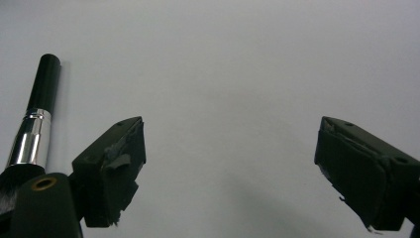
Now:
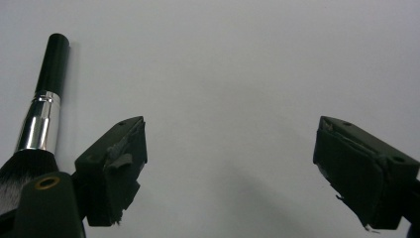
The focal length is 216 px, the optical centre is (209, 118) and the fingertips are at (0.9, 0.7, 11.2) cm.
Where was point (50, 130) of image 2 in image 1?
[41, 145]
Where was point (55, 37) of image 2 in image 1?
[47, 57]
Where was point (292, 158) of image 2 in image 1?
[289, 161]
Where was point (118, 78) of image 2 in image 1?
[108, 93]
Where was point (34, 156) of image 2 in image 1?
[24, 170]
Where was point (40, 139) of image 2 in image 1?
[30, 154]
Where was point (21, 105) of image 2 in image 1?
[13, 124]
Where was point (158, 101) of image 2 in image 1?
[150, 111]
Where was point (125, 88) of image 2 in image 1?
[115, 102]
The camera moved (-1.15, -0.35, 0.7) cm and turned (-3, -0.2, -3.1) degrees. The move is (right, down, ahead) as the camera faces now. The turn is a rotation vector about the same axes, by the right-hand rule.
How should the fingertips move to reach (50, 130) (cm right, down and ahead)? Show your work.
Same point in image 1: (41, 145)
Lens distortion: small
With the camera's turn undone = (41, 145) rotated by (3, 0.2, 3.1) degrees = (42, 125)
Disparity in x = 42 - 50 = -8 px, too small to triangulate
Estimated depth ≈ 15.1 cm
Right of the camera = (x - centre x) × depth / focal length = (50 - 209) × 15.1 / 216 = -11.1 cm
Down from the camera = (y - centre y) × depth / focal length = (130 - 118) × 15.1 / 216 = 0.8 cm
From the fingertips = (right, down, depth) - fingertips = (-11.1, 0.8, 15.1) - (0.9, 0.7, 11.2) = (-12.0, 0.1, 3.9) cm
Between the fingers? no
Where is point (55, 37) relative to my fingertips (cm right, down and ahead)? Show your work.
Same point in image 1: (47, 57)
Lens distortion: small
With the camera's turn undone = (47, 57) rotated by (3, 0.2, 3.1) degrees = (49, 36)
Disparity in x = 49 - 55 = -6 px, too small to triangulate
Estimated depth ≈ 20.0 cm
Right of the camera ≈ -14.4 cm
Down from the camera ≈ -7.6 cm
From the fingertips = (right, down, depth) - fingertips = (-14.4, -7.6, 20.0) - (0.9, 0.7, 11.2) = (-15.3, -8.3, 8.8) cm
Between the fingers? no
